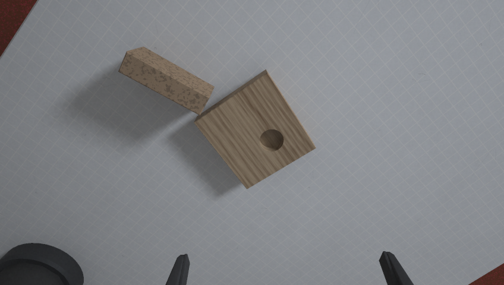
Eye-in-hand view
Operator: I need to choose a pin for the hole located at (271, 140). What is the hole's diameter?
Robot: 22 millimetres
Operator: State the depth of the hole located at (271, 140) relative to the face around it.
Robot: 10 millimetres
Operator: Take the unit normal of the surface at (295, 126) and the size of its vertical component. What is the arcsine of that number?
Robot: 90°
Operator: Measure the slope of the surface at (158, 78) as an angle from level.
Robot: 0°
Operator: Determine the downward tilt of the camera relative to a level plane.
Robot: 67°
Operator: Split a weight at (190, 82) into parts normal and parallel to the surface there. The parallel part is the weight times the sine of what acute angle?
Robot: 90°
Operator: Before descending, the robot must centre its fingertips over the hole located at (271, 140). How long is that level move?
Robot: 19 millimetres
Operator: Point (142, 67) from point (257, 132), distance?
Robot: 106 millimetres
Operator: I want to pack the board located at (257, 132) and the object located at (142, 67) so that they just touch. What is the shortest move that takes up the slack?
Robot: 6 millimetres
